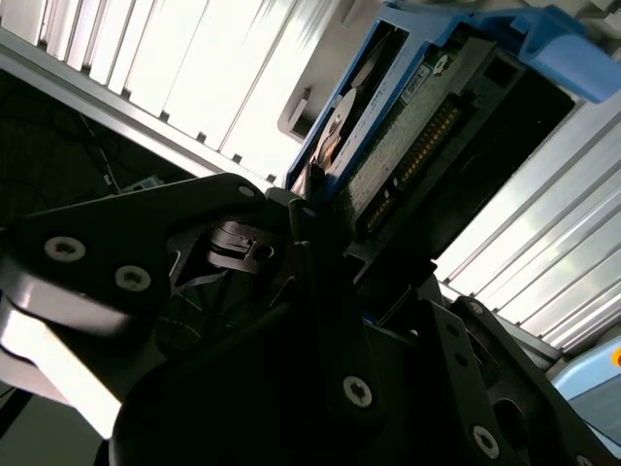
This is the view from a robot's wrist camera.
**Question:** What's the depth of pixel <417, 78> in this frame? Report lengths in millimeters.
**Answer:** 118 mm

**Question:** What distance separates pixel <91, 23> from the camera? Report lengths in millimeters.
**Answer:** 335 mm

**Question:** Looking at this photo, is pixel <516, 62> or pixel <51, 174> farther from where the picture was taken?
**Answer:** pixel <51, 174>

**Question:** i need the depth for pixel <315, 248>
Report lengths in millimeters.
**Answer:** 101 mm

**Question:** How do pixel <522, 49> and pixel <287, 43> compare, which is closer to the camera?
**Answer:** pixel <522, 49>

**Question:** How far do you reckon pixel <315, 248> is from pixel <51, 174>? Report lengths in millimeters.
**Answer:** 1564 mm

